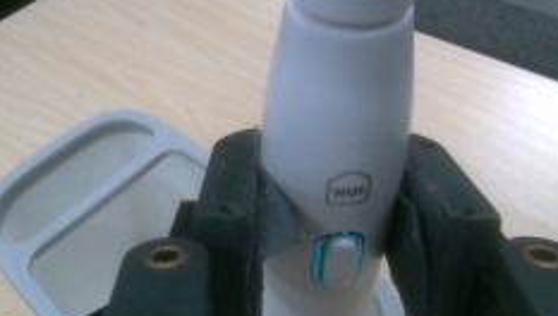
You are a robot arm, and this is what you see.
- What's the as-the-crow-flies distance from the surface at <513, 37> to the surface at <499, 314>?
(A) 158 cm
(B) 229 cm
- (A) 158 cm
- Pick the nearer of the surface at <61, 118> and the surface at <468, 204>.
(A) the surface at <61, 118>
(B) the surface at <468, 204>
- (B) the surface at <468, 204>
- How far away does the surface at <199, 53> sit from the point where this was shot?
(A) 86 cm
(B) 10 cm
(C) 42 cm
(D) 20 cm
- (C) 42 cm
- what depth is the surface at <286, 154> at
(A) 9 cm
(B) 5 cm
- (A) 9 cm
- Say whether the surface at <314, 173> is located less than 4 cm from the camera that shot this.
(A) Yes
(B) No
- (B) No
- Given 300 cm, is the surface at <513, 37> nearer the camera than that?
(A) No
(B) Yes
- (B) Yes
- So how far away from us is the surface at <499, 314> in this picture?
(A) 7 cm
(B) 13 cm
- (A) 7 cm
